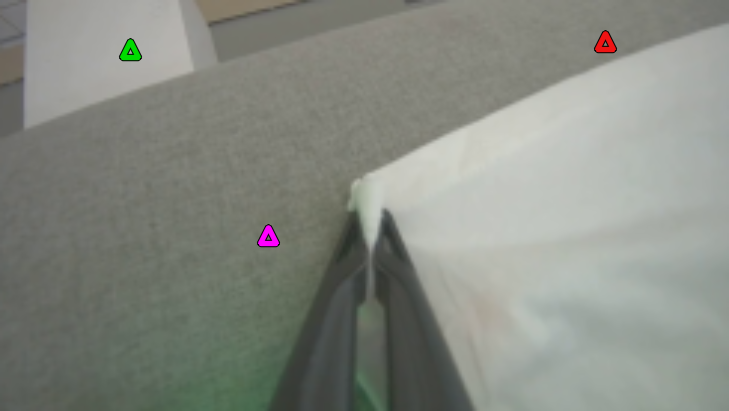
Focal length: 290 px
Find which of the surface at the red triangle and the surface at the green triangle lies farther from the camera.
The surface at the green triangle sits farther back.
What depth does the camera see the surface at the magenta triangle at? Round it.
Roughly 10 cm.
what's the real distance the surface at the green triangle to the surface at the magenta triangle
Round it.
That's roughly 43 cm.
